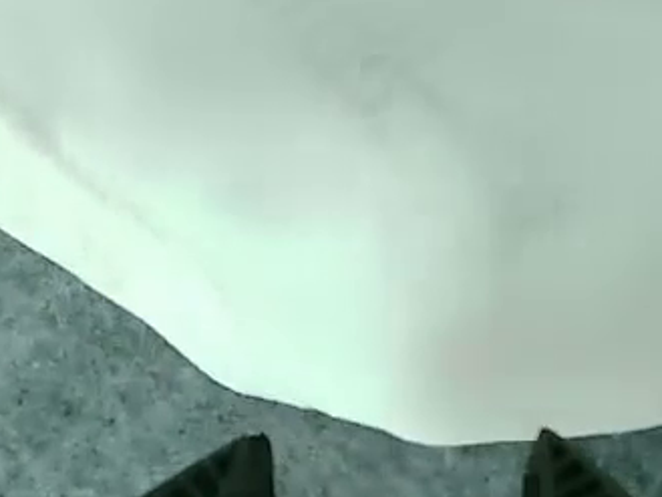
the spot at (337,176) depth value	17.4 centimetres
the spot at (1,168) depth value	17.6 centimetres
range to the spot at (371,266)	17.9 centimetres
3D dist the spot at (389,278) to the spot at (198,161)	4.3 centimetres
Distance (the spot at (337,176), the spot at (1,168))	6.5 centimetres
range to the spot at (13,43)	16.9 centimetres
